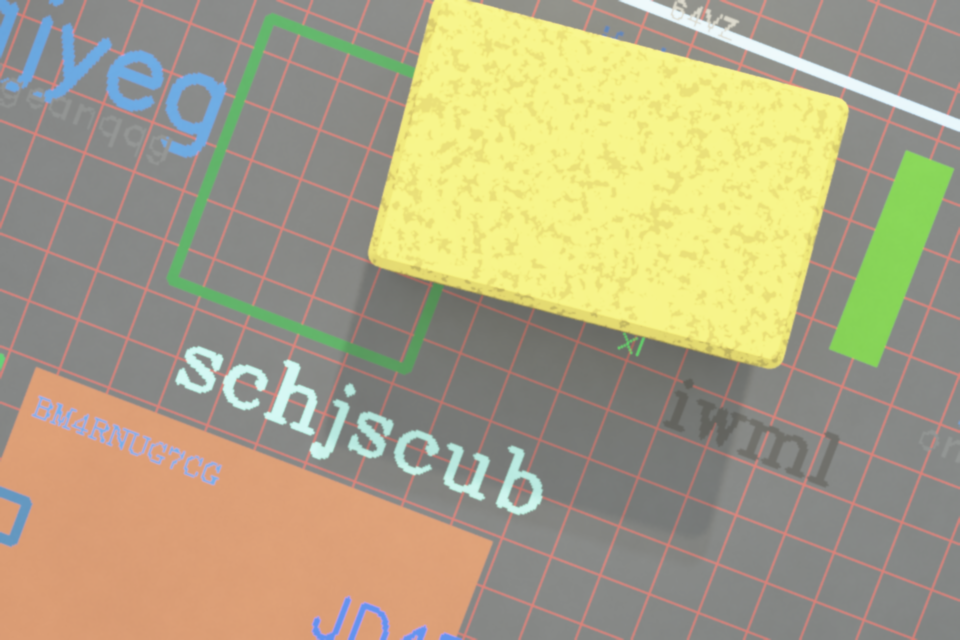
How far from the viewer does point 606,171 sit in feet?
0.725

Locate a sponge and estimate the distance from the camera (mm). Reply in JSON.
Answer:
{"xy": [607, 182], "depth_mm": 221}

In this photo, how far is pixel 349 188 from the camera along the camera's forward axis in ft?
0.836

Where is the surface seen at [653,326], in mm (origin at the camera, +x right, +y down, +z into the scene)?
(35, 1, 221)

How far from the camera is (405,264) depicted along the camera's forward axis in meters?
0.222

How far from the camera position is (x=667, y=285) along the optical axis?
0.221 m

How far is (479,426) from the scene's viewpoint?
0.256m

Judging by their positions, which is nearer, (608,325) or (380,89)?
(608,325)

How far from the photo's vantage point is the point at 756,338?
222 millimetres

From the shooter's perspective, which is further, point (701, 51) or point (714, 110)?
point (701, 51)

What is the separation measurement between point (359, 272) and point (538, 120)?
0.195 ft

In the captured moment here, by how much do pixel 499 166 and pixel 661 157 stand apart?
0.106ft

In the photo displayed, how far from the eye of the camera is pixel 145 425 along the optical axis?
255mm

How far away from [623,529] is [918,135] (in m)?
0.113

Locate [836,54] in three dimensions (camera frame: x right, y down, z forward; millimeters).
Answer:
(82, -61, 254)

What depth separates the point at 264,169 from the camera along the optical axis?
0.255 metres
